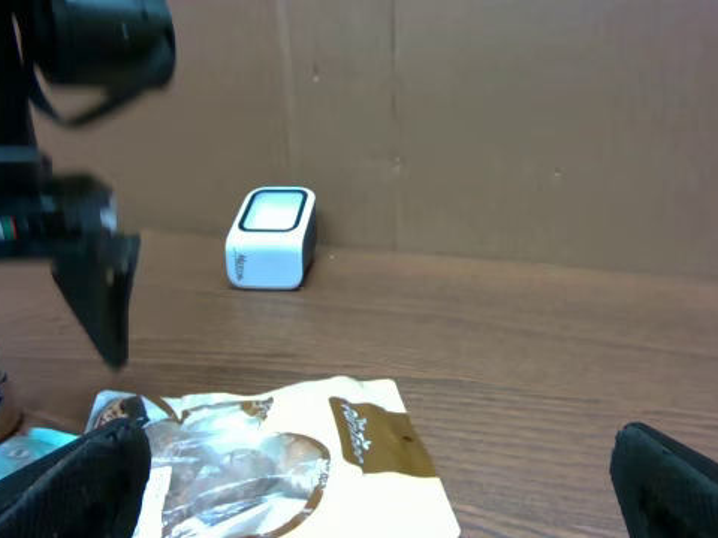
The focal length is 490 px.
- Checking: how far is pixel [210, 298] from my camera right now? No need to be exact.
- 56cm
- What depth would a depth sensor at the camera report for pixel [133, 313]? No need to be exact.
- 53cm
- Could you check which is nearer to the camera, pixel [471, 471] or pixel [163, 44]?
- Pixel [163, 44]
